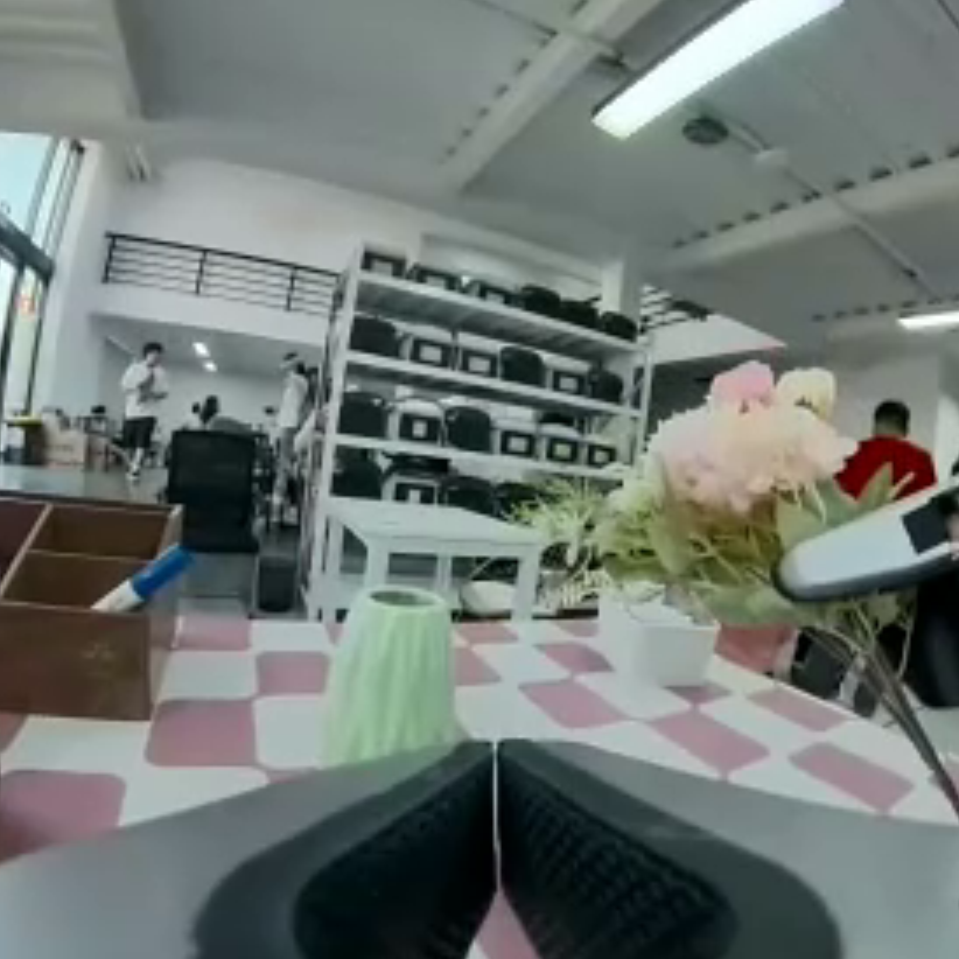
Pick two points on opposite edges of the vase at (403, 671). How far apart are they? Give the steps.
Physical span: about 4.7 cm
Endpoints: (329, 679), (451, 667)
Span in pixels = sqrt((451 - 329)^2 + (679 - 667)^2) = 123 px
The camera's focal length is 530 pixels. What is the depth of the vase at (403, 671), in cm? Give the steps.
Depth = focal length * physical span / span in pixels = 530 * 4.7 / 123 = 20.3 cm
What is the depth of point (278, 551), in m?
3.085
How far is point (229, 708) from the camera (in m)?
0.318
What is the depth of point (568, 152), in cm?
286.2
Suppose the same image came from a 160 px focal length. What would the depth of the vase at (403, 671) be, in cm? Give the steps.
Depth = focal length * physical span / span in pixels = 160 * 4.7 / 123 = 6.1 cm
